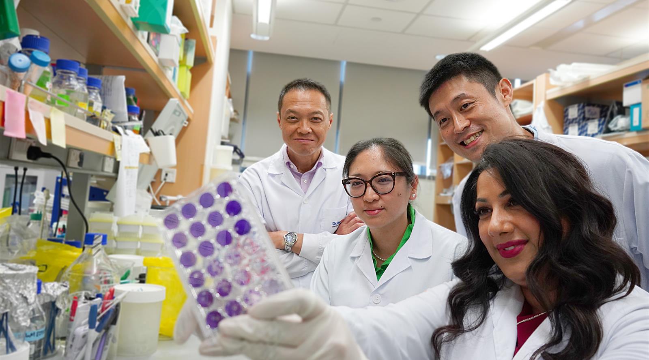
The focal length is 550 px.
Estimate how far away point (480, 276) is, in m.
0.86
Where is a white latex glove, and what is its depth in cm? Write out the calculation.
Pixel: (186, 324)
Opposite edges: (183, 343), (190, 299)
Span in the image = √((190 - 183)² + (343 - 299)²) = 45 px
Physical span ≈ 5.1 cm
Depth = focal length · physical span / span in the image = 550 · 5.1 / 45 = 62.3 cm
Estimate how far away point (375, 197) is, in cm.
106.8
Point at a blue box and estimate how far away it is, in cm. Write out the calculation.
Pixel: (585, 119)
Opposite edges: (563, 123), (605, 116)
Span in the image = √((605 - 563)² + (123 - 116)²) = 43 px
Physical span ≈ 17.9 cm
Depth = focal length · physical span / span in the image = 550 · 17.9 / 43 = 229.0 cm
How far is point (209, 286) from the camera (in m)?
0.61
